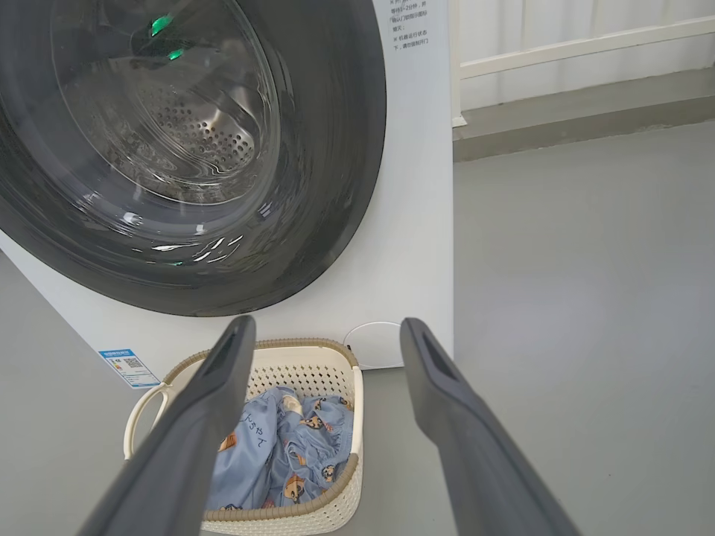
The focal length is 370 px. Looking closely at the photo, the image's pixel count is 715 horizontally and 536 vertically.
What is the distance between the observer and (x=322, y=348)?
495mm

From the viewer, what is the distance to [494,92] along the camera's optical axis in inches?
49.11

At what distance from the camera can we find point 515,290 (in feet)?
2.274

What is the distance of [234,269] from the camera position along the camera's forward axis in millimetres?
406

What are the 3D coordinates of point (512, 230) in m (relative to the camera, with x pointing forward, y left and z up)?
(0.839, -0.331, 0.081)

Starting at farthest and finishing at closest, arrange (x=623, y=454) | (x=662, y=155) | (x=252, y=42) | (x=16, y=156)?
1. (x=662, y=155)
2. (x=623, y=454)
3. (x=16, y=156)
4. (x=252, y=42)

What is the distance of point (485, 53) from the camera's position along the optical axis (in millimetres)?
1114

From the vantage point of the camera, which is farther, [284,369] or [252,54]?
[284,369]

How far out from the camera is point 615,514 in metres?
0.410

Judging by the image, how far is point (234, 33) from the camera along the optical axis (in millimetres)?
307

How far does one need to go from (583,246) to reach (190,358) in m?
0.739

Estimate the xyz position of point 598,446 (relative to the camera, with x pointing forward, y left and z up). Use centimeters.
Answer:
(46.8, -28.7, -21.3)

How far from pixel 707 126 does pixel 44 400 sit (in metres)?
1.691

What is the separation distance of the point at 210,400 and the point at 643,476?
54.1 centimetres

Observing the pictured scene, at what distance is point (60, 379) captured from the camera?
2.260ft

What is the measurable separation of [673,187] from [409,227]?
0.774 m

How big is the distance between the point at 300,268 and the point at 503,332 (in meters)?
0.388

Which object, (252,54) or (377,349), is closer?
(252,54)

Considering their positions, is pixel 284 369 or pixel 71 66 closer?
pixel 71 66

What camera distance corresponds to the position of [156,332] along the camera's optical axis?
523 millimetres

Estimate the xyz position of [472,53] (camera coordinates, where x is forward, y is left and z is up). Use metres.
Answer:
(1.114, -0.335, 0.628)

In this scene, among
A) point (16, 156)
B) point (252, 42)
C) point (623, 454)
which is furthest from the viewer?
point (623, 454)

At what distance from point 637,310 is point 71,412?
97.6 centimetres
